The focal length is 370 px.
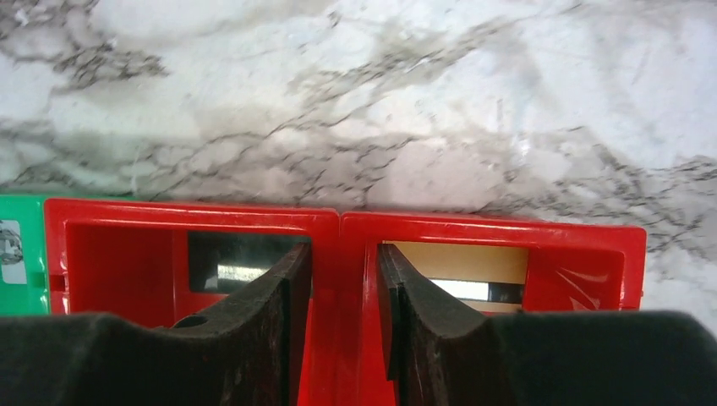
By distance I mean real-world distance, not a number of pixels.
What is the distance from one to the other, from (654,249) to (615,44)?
123mm

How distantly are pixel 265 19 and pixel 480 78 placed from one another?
12.8 centimetres

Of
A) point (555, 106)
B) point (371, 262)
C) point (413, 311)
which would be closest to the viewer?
point (413, 311)

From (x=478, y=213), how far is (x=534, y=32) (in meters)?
0.108

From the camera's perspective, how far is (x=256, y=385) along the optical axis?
68 millimetres

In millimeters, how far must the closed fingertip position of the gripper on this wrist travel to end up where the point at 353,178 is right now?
79

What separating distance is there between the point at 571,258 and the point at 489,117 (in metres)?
0.090

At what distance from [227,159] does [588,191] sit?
0.709 feet

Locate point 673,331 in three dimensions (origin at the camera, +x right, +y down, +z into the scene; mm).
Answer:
(29, 12, 33)

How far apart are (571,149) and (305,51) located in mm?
165

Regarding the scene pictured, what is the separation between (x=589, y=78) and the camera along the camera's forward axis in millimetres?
208

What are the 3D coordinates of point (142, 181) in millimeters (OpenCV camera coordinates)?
(-135, -15, 224)

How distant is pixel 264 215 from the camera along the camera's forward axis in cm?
14.4

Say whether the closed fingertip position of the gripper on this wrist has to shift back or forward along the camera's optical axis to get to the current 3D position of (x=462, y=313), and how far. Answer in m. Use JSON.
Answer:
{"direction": "back", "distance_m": 0.071}

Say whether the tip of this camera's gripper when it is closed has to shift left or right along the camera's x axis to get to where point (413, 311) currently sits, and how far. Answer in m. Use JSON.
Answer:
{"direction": "right", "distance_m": 0.018}

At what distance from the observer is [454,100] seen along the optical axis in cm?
21.2

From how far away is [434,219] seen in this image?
13.8 centimetres

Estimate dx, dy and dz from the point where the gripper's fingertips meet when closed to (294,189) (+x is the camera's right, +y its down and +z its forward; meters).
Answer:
(-0.033, -0.028, 0.073)

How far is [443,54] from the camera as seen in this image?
0.209 m

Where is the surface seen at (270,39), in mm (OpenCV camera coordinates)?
(-53, -96, 211)

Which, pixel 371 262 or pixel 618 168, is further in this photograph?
pixel 618 168

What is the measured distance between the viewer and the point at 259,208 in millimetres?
145

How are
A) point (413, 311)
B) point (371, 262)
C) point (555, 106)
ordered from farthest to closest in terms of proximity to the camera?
point (555, 106)
point (371, 262)
point (413, 311)

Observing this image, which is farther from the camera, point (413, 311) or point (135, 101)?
point (135, 101)

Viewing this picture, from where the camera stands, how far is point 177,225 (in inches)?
5.80

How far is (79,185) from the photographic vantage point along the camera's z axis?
0.226 m

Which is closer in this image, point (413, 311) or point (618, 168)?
point (413, 311)
